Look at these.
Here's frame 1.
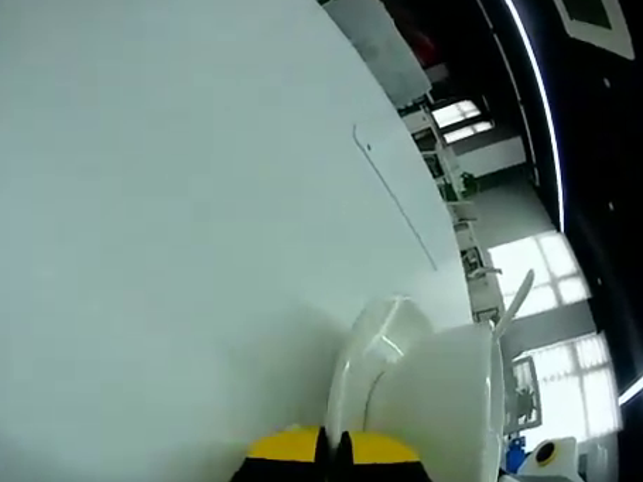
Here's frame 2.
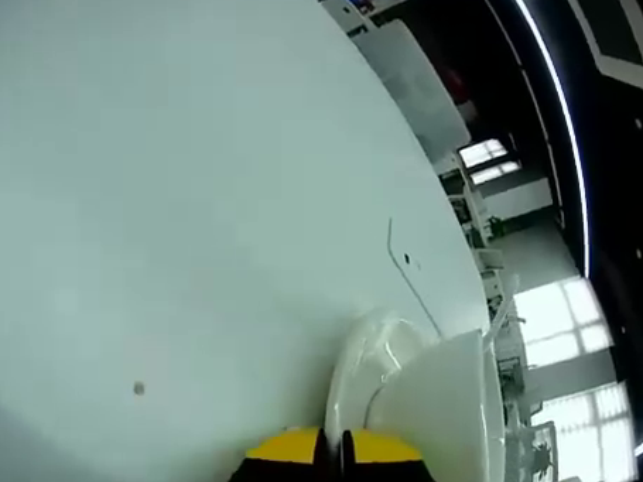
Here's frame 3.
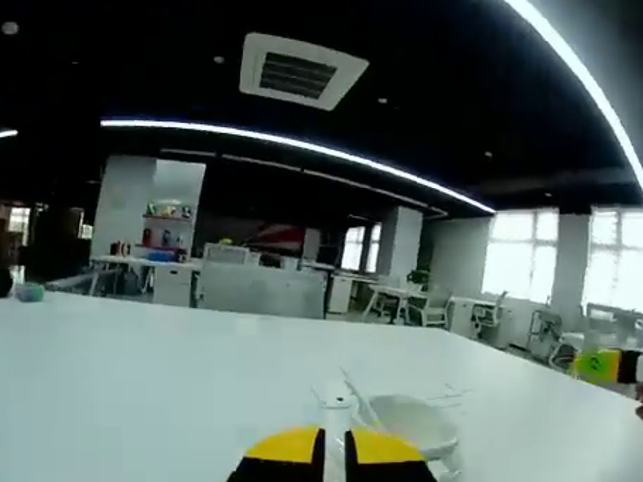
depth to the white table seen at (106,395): 25.9 cm
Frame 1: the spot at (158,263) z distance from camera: 9.9 cm
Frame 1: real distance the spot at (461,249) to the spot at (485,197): 227.8 cm
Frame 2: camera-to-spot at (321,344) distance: 13.7 cm
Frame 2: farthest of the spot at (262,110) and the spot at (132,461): The spot at (262,110)
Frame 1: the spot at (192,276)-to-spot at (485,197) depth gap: 531.1 cm
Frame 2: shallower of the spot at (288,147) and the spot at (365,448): The spot at (365,448)
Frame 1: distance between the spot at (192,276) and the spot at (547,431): 453.8 cm
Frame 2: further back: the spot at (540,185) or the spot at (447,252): The spot at (540,185)
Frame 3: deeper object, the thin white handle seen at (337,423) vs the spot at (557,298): The spot at (557,298)
